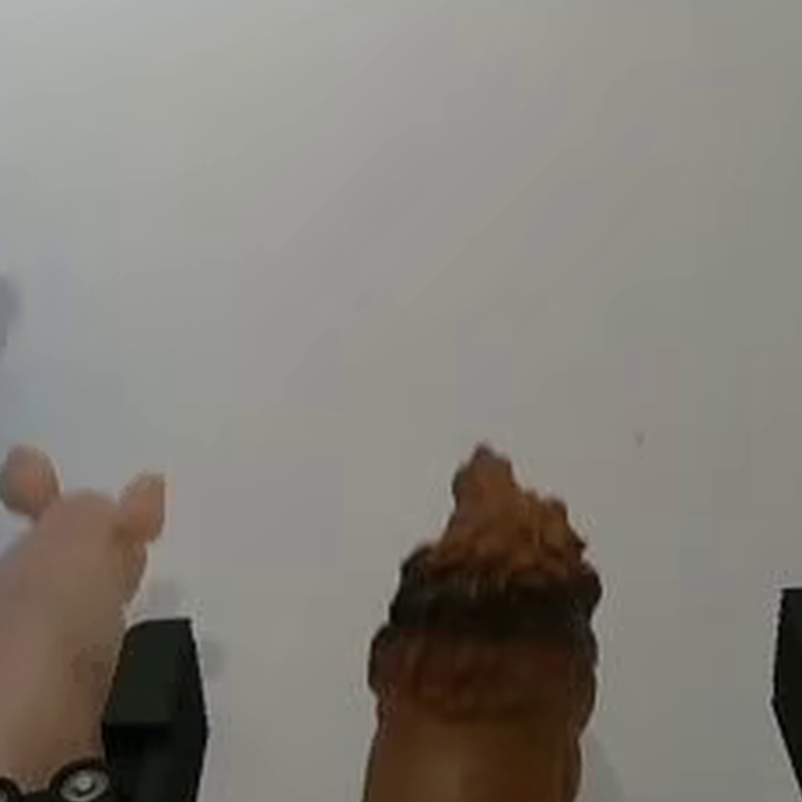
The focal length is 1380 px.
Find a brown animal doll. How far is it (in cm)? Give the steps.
Location: (481, 656)
Opposite edges: (375, 696), (587, 724)
Size in pixels = sqrt((587 - 375)^2 + (724 - 696)^2) = 214 px
Real size ≈ 3.2 cm
Depth = focal length * real size / size in pixels = 1380 * 3.2 / 214 = 20.6 cm
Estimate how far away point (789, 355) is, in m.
0.336
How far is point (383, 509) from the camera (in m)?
0.296
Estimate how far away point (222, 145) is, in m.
0.395
